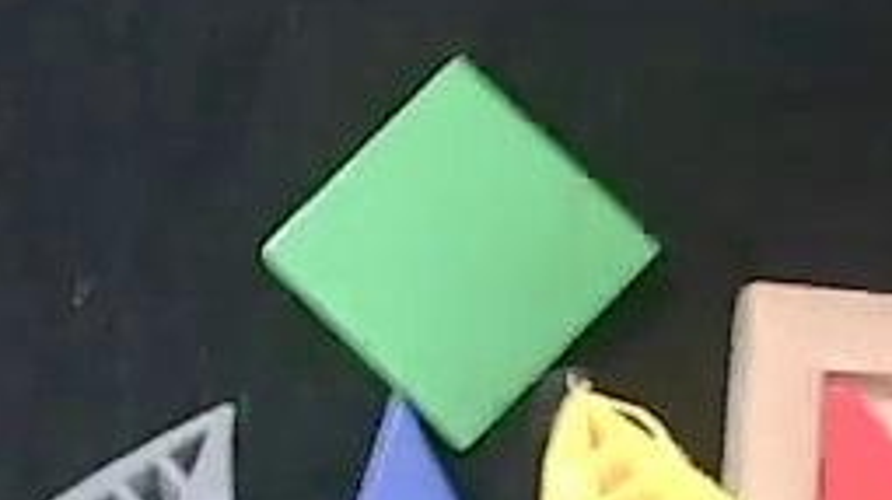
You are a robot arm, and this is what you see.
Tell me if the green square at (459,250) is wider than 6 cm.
Nope.
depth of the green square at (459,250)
About 18.9 cm.
